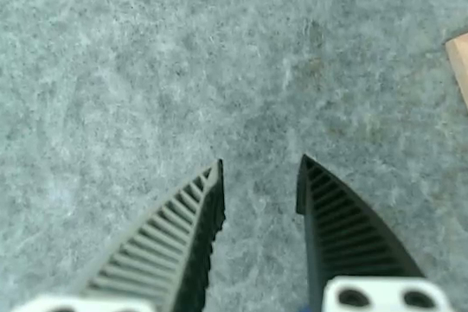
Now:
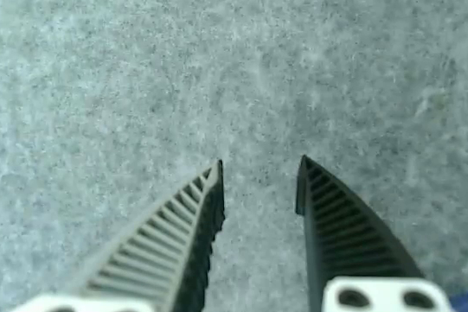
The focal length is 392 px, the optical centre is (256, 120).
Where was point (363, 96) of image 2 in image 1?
[230, 78]
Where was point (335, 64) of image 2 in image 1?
[194, 50]
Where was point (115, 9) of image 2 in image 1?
out of view
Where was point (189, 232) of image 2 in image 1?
on the gripper
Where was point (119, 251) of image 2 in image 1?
on the gripper
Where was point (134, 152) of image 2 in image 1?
out of view
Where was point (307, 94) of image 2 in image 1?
[171, 87]
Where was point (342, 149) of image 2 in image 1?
[217, 137]
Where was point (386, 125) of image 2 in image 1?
[258, 104]
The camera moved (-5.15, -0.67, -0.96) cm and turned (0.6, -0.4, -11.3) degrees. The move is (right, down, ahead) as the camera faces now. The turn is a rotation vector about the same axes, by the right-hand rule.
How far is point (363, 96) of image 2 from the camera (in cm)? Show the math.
In image 1: (230, 78)
Lens distortion: small
Corrected for the turn = (230, 78) rotated by (-0.6, 0.4, 11.3) degrees = (241, 78)
Disparity in x = 241 − 363 = -122 px
Pixels from centre = 241 − 256 = -15 px
Depth = (focal length × move right − pixels from centre × move ahead) / disparity = (392 × (-5.15) − (-15) × (-0.96)) / (-122) = (-2018.8 − 14.4) / (-122) = -2033.2 / (-122) = 16.7 cm
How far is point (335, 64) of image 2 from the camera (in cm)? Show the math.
In image 1: (194, 50)
Lens distortion: small
Corrected for the turn = (194, 50) rotated by (-0.6, 0.4, 11.3) degrees = (211, 44)
Disparity in x = 211 − 335 = -124 px
Pixels from centre = 211 − 256 = -45 px
Depth = (focal length × move right − pixels from centre × move ahead) / disparity = (392 × (-5.15) − (-45) × (-0.96)) / (-124) = (-2018.8 − 43.2) / (-124) = -2062 / (-124) = 16.6 cm
